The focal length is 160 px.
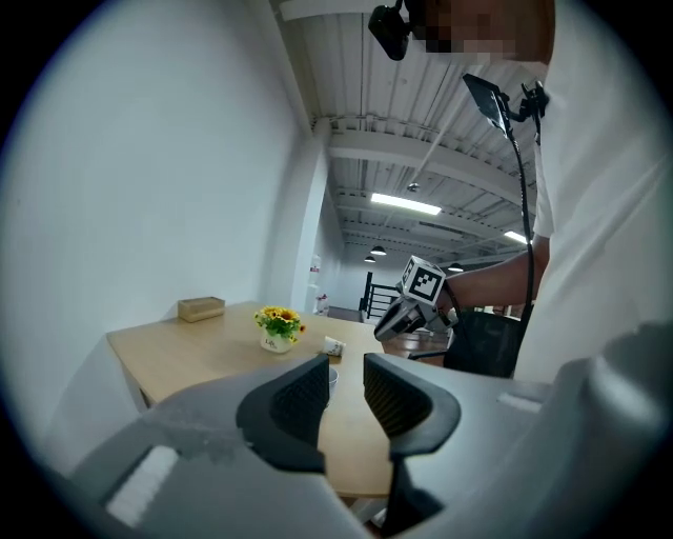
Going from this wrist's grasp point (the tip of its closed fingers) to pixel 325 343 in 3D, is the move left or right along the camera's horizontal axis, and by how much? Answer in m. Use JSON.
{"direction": "left", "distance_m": 0.062}

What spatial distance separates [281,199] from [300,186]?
23.9cm

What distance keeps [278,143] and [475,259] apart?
577.1 centimetres

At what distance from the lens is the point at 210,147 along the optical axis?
54.9 centimetres

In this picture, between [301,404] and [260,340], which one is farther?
[260,340]

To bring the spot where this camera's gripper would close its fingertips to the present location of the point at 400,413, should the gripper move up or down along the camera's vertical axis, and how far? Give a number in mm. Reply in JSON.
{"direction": "down", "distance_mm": 22}

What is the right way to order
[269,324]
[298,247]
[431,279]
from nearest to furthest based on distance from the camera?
[431,279] < [269,324] < [298,247]

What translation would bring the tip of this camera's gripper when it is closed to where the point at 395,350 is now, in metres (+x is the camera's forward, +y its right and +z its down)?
(2.591, 1.050, 1.416)

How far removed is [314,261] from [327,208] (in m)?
1.43

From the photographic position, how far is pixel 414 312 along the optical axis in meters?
0.28

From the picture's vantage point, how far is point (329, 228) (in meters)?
3.54

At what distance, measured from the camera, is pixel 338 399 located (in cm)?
35.3

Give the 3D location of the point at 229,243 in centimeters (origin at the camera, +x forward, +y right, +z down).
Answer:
(89.2, -70.1, -17.9)

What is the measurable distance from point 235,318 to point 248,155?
1031 millimetres

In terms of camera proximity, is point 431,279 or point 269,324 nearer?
point 431,279

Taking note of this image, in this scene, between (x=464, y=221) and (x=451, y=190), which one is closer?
(x=451, y=190)

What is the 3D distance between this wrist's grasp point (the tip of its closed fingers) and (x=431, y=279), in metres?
0.22

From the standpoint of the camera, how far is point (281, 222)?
4.794ft

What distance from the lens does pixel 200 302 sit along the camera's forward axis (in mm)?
652

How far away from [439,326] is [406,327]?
0.07 m

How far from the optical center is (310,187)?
4.741 ft

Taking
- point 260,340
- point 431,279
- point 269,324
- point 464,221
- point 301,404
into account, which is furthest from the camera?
point 464,221

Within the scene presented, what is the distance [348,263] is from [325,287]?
3.391 ft

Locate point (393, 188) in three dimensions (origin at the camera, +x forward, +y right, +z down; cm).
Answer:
(273.6, 103.7, -157.5)

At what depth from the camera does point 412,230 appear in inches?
154.24

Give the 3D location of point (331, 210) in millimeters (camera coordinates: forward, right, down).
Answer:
(3324, -164, -1343)

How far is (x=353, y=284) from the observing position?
14.792 feet
